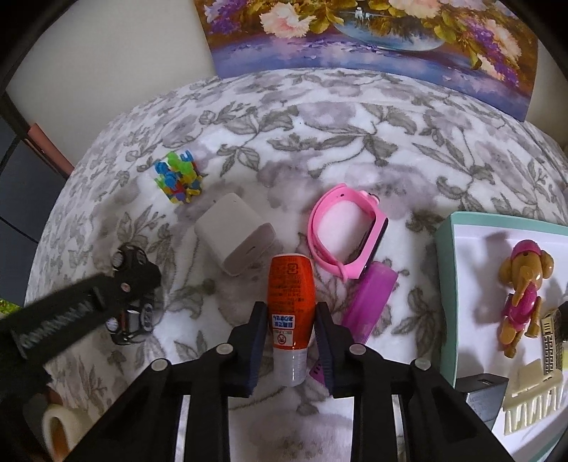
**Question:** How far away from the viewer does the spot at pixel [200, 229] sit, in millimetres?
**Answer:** 143 mm.

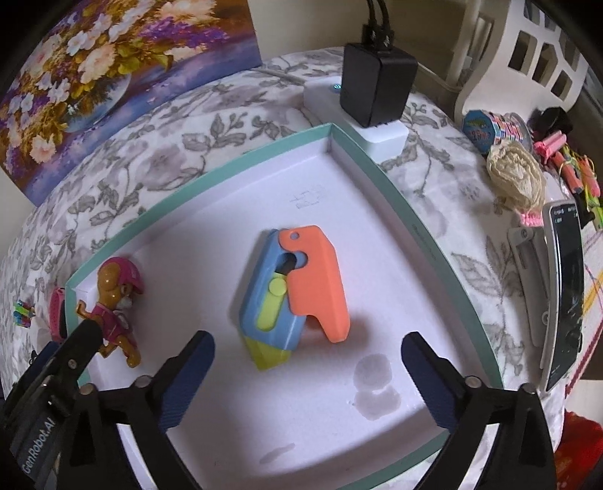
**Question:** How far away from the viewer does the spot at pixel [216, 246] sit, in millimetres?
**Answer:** 161 mm.

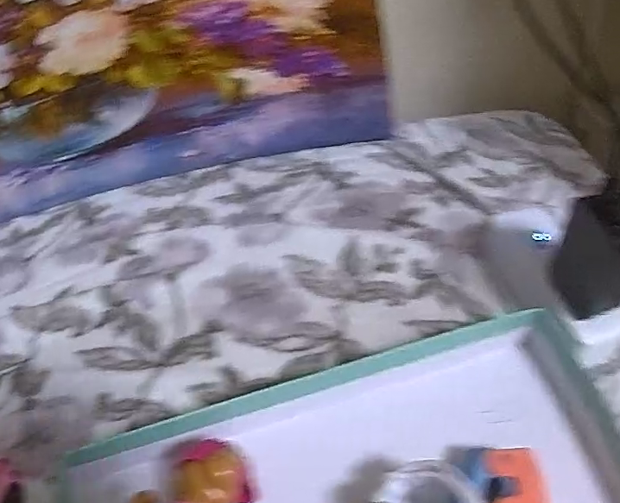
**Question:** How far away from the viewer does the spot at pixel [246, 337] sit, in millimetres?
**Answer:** 331 mm.

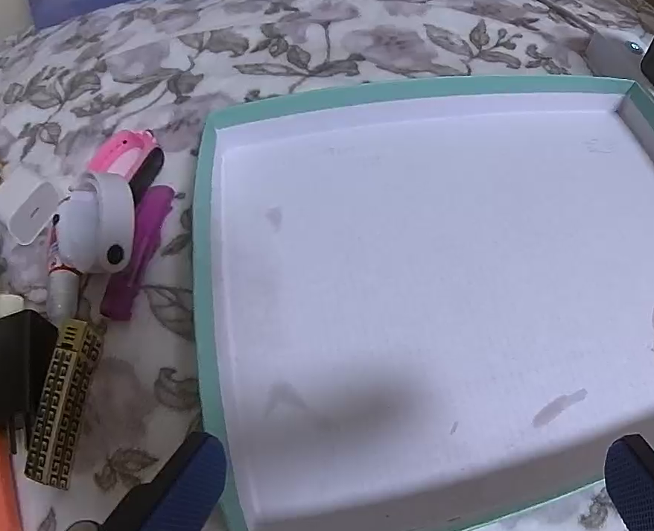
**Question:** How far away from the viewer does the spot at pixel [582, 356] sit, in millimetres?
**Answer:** 187 mm.

